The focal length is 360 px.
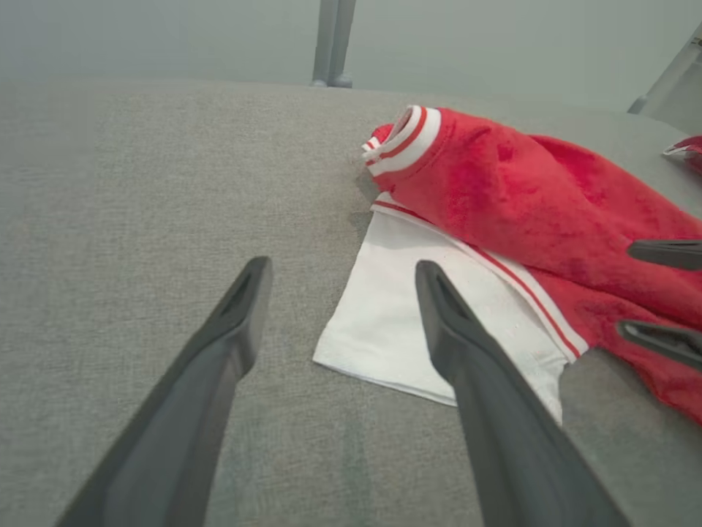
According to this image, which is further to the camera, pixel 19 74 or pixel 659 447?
pixel 19 74

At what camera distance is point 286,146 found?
283 mm

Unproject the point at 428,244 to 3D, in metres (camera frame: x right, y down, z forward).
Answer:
(0.052, -0.013, 0.242)

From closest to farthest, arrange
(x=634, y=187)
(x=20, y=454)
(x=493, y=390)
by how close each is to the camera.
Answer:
(x=493, y=390), (x=20, y=454), (x=634, y=187)

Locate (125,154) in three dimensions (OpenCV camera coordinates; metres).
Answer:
(-0.163, -0.078, 0.244)

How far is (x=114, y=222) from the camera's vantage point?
0.675 ft

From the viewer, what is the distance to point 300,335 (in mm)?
188

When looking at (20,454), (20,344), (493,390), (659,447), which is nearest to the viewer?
(493,390)

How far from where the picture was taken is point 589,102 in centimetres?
92.6

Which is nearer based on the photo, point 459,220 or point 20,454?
point 20,454

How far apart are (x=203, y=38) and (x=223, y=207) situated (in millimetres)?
477

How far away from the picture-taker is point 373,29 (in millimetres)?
631

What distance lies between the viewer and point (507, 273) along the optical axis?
0.228 m

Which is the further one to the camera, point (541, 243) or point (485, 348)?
point (541, 243)

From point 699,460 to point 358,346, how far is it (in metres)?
0.203

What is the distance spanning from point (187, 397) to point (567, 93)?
1083mm

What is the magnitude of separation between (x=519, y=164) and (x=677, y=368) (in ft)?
0.468

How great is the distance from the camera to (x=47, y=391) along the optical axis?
14.8cm

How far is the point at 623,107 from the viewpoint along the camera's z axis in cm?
98.2

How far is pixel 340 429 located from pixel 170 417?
0.397 feet

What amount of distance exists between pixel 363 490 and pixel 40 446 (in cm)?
13.8

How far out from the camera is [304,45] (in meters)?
0.603

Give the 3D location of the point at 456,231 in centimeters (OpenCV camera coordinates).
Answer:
(6.7, -2.0, 23.1)
